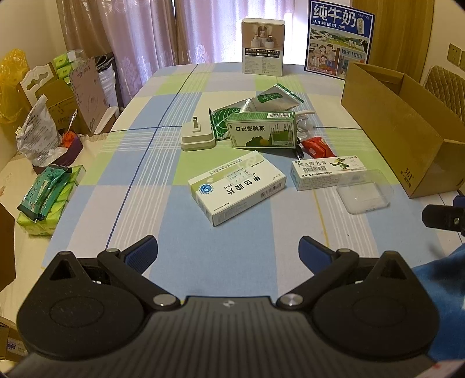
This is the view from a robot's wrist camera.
The estimated length of the beige product box at pixel (231, 188) is 11.9 cm.
The estimated depth of the cardboard box at pixel (412, 154) from the camera is 26.2 cm.
